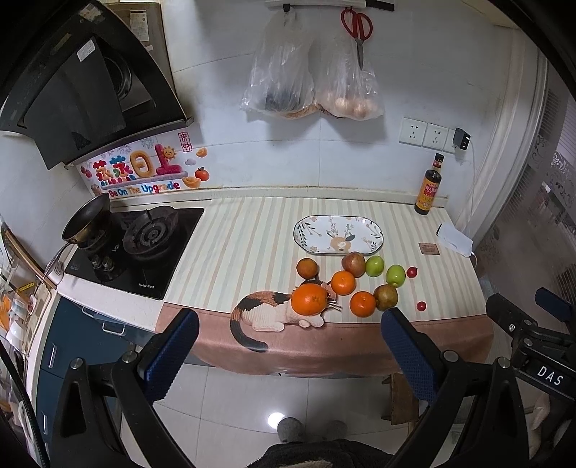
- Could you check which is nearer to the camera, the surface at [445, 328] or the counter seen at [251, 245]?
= surface at [445, 328]
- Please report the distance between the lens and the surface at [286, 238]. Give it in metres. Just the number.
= 0.68
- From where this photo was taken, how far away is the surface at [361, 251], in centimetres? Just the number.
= 62
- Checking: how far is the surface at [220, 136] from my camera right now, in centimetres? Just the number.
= 64
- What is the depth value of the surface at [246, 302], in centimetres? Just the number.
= 54
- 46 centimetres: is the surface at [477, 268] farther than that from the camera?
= yes
